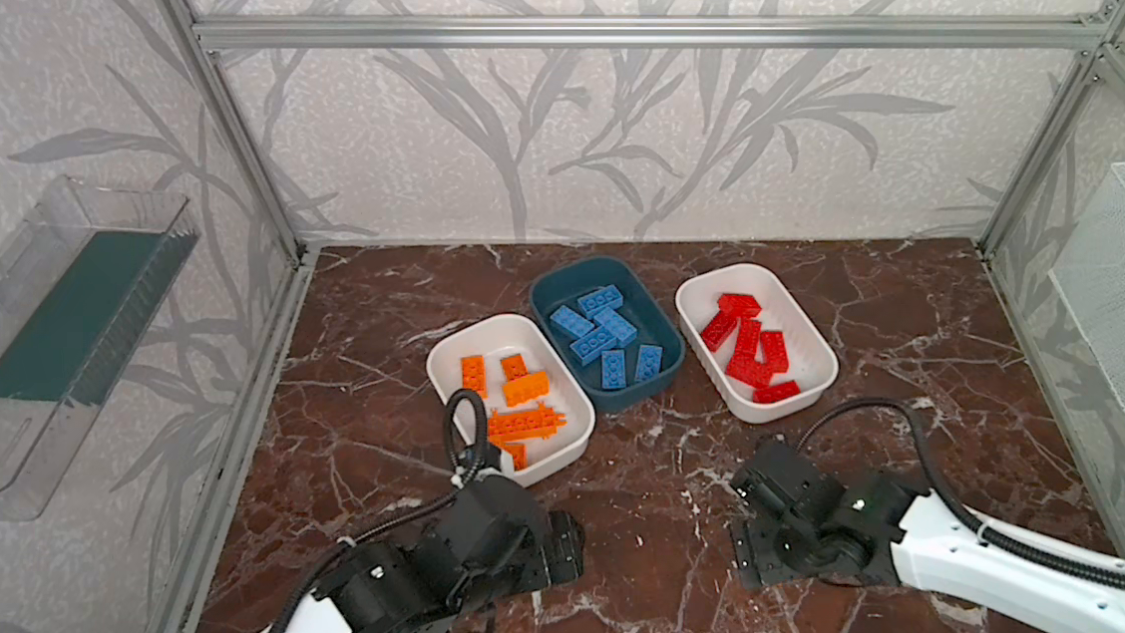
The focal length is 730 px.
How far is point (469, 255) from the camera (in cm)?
122.5
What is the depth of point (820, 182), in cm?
119.2
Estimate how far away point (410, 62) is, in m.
1.016
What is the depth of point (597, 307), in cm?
112.0
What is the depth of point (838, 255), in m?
1.222
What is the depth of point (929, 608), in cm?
85.8
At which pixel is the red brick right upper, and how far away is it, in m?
(775, 354), 1.075 m
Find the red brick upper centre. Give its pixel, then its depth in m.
(735, 312), 1.102 m
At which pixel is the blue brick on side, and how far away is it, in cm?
(599, 300), 112.5 cm
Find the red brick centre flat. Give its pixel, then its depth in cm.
(764, 388), 103.7 cm
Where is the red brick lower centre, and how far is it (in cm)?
(745, 365), 105.8 cm
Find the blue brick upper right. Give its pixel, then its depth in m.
(571, 321), 1.098 m
